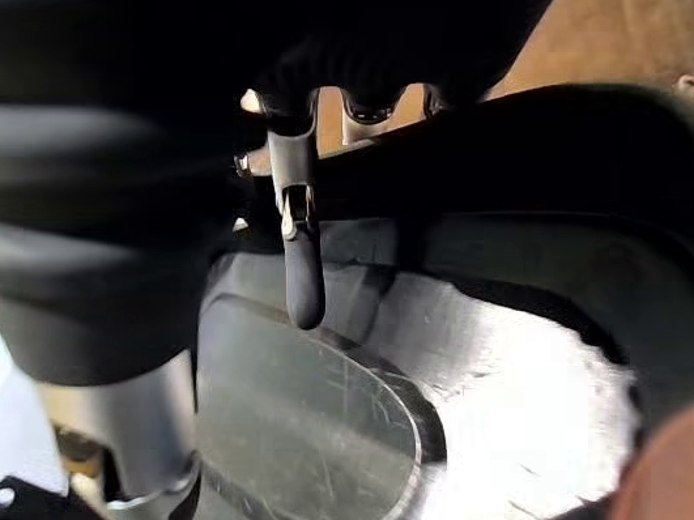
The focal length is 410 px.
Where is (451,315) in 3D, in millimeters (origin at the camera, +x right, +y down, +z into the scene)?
(31, 16, 121)

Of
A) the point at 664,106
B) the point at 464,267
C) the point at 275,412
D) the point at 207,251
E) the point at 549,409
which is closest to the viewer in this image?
the point at 207,251

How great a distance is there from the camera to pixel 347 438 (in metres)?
0.13

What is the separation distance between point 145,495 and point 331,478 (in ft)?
0.24

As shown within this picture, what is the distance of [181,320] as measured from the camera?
0.06 meters

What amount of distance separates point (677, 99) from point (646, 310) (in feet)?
0.14

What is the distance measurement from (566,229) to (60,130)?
10.6 centimetres

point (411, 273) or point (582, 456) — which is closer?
point (582, 456)

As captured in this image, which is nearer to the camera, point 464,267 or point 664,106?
point 664,106

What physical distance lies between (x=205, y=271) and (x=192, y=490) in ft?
0.15

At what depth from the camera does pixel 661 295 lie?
89 millimetres

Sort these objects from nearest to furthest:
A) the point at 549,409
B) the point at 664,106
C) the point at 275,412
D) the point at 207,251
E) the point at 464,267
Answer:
the point at 207,251 < the point at 664,106 < the point at 549,409 < the point at 464,267 < the point at 275,412

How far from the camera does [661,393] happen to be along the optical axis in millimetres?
87

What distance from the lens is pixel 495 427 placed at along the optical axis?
10.6 centimetres

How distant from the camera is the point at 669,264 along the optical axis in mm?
89

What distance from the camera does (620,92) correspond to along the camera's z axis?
0.252 ft

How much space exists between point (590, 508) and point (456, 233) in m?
0.08

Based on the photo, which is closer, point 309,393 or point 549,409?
point 549,409

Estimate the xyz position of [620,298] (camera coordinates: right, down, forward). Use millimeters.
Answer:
(62, 9, 94)

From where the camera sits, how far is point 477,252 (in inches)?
4.74

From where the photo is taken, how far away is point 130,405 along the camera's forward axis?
0.198ft

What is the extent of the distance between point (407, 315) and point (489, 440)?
4.3 cm

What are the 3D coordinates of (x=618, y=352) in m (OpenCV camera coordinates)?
(0.061, 0.021, 0.094)
